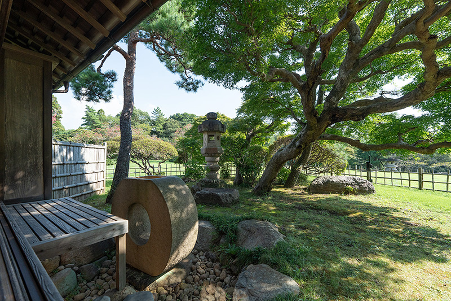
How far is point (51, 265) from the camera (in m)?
2.63
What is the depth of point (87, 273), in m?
2.61
